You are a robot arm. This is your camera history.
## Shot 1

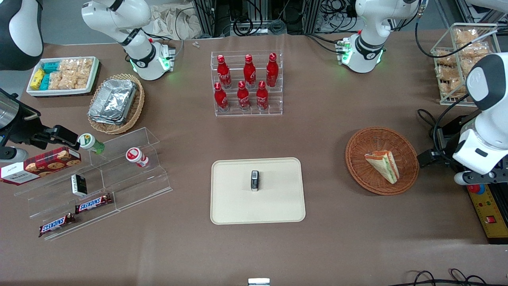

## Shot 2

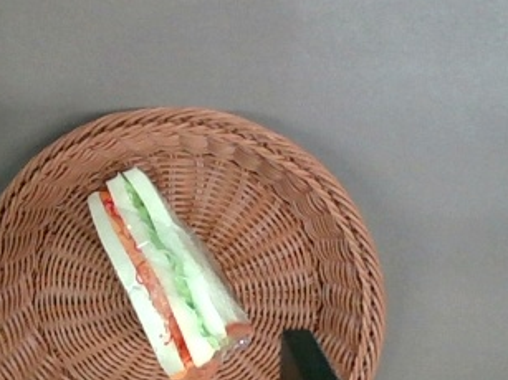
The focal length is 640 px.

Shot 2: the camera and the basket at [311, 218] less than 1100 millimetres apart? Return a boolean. true
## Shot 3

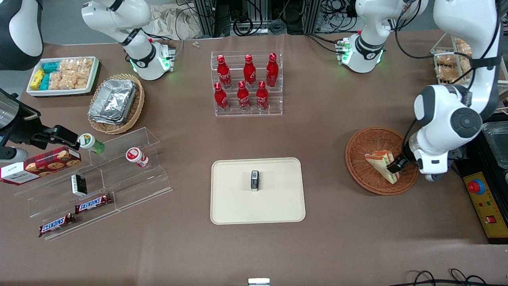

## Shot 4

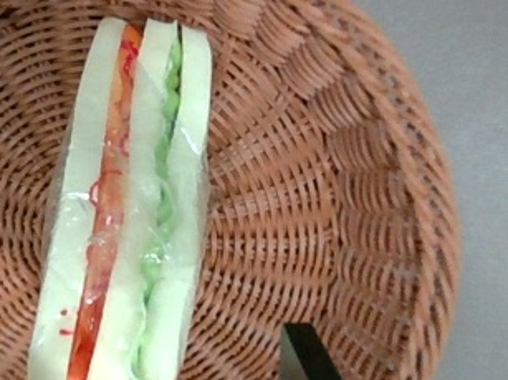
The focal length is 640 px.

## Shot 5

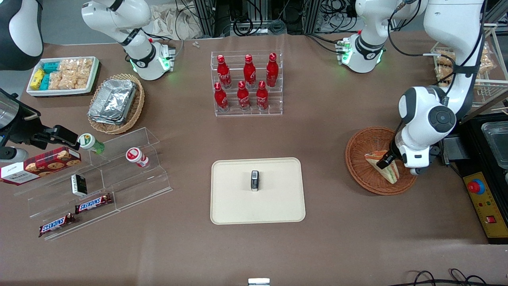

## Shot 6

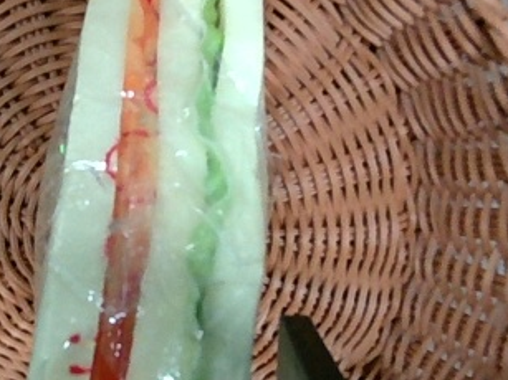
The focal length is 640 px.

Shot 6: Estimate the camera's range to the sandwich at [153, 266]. Somewhere near 138 millimetres.
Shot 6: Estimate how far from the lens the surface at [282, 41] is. Around 213 millimetres.
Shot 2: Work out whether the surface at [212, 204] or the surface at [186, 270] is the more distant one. The surface at [212, 204] is deeper.
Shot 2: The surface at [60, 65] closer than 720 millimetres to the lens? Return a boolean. true
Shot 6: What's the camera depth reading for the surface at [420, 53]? Depth: 204 millimetres.
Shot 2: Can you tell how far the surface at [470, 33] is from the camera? Estimated at 484 millimetres.
